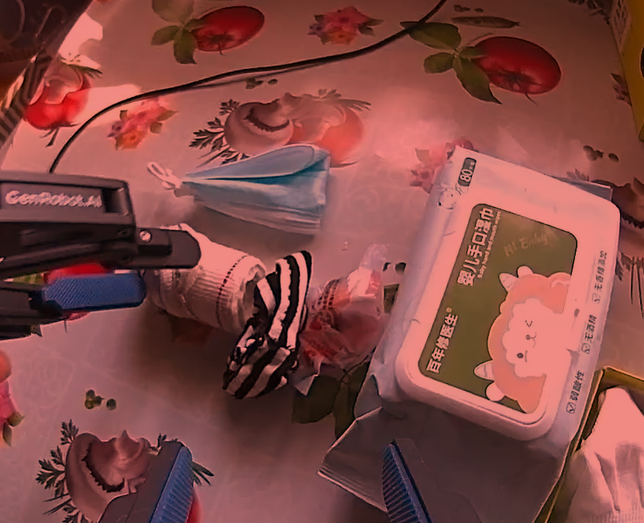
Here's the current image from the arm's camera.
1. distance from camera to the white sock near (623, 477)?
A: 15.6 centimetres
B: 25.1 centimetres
A
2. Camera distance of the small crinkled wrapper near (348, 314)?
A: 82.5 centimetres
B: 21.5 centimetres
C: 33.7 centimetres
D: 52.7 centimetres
B
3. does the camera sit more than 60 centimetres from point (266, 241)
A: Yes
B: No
B
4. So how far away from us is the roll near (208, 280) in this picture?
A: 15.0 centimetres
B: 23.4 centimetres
B
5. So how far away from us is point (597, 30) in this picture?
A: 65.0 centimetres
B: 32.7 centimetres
B
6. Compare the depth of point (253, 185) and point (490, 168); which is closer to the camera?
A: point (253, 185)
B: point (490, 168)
B
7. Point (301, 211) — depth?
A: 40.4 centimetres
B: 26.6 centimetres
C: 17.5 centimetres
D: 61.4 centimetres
B
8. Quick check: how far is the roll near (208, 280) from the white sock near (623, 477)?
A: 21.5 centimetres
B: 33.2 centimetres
A
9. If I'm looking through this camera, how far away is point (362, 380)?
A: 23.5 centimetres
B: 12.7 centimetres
A
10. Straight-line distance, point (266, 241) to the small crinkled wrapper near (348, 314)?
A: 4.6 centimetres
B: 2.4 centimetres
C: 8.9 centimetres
C
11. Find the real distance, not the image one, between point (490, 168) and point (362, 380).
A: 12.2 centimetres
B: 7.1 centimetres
A
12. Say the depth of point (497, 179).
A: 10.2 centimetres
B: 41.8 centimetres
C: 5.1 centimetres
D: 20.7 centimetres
D
